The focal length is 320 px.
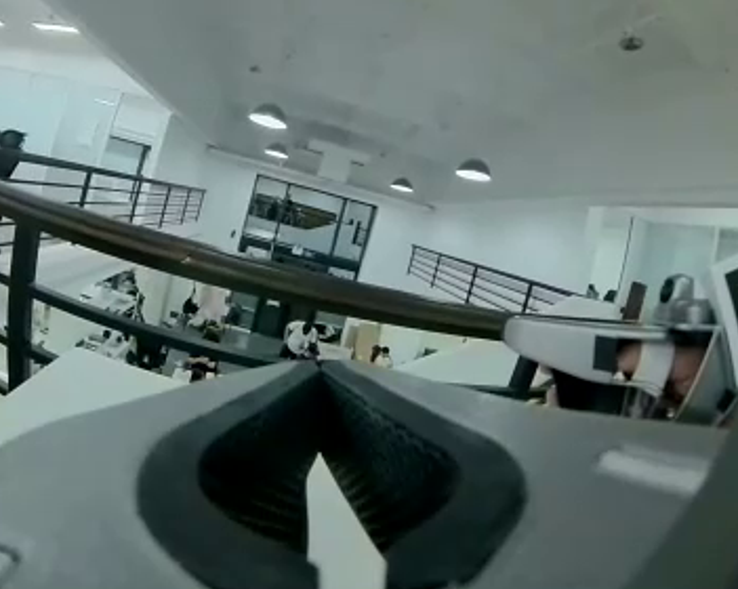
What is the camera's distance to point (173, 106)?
11.643 feet

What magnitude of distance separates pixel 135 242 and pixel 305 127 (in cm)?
670.4

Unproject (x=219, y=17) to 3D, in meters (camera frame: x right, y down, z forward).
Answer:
(-1.971, -3.692, 2.917)

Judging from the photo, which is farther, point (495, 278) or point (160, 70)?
point (495, 278)

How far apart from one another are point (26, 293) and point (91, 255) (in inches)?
123.03

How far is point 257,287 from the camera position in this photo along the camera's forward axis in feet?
2.173

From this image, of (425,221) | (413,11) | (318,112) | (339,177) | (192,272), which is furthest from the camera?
(425,221)

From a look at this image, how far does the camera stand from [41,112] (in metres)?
3.045

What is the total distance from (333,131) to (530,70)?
4.378 metres

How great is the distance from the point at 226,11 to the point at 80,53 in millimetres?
3061

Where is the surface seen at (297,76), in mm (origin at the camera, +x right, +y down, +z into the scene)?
(-1123, -3582, 4334)

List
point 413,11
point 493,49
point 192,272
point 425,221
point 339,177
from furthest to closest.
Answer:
point 425,221 → point 339,177 → point 493,49 → point 413,11 → point 192,272

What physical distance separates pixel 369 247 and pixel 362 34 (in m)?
5.702

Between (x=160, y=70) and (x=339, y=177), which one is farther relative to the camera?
(x=339, y=177)

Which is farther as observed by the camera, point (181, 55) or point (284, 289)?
point (181, 55)

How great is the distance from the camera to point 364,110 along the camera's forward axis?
5.197 meters

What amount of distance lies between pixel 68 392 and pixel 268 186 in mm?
7835

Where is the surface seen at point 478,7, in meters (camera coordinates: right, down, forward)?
(1.302, -2.892, 2.431)

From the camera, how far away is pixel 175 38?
257.5 centimetres

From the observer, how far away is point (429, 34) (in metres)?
2.994

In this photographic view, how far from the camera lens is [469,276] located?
21.933 feet

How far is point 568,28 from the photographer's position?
2.393m

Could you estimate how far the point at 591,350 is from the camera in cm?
17.3
